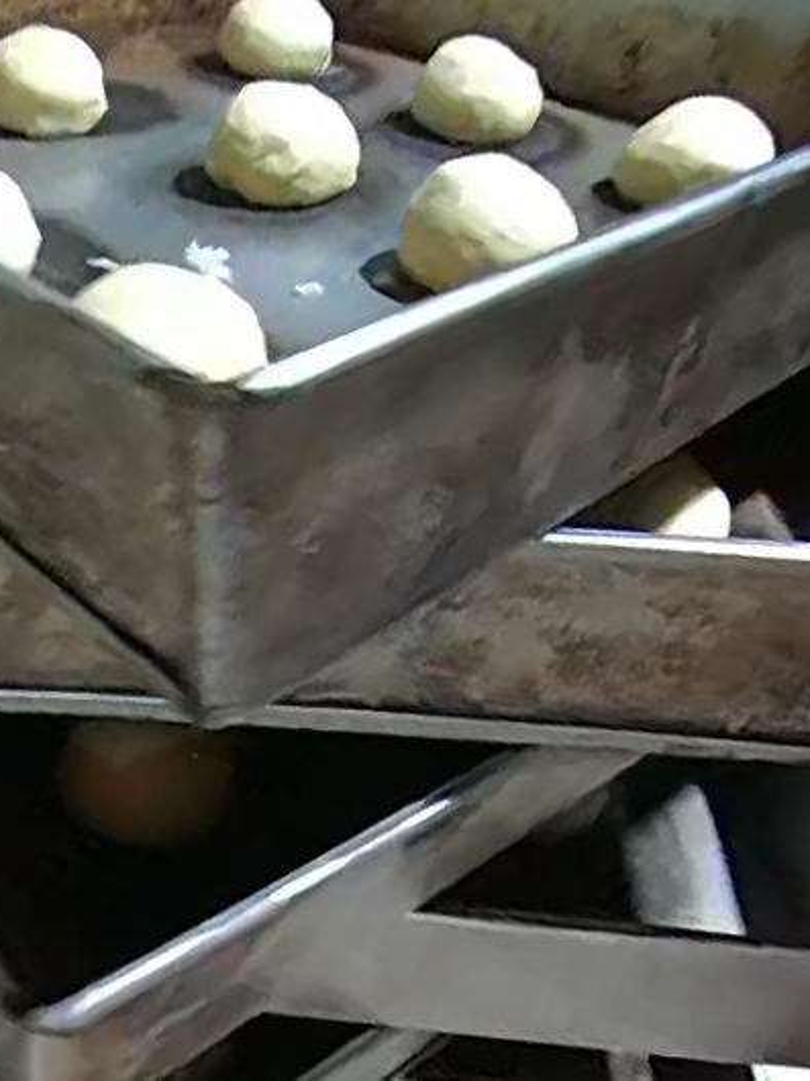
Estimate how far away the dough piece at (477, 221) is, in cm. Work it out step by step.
Endpoints: (397, 255), (563, 197)
Real size ~ 5.3 cm
Size in pixels = sqrt((563 - 397)**2 + (255 - 197)**2) = 176 px
Focal length ~ 1130 px
Distance = focal length * real size / size in pixels = 1130 * 5.3 / 176 = 34.0 cm
